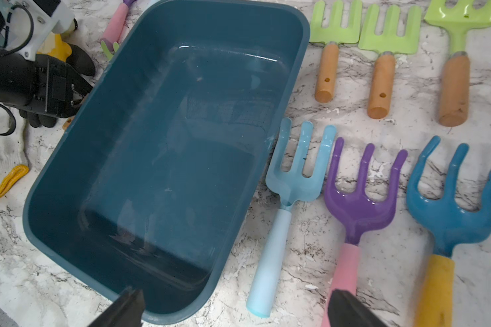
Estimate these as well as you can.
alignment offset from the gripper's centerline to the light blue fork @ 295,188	right 74 mm / down 36 mm
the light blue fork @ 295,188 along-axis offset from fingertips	165 mm
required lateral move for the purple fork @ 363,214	right
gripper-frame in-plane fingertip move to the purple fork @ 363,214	right 139 mm / down 47 mm
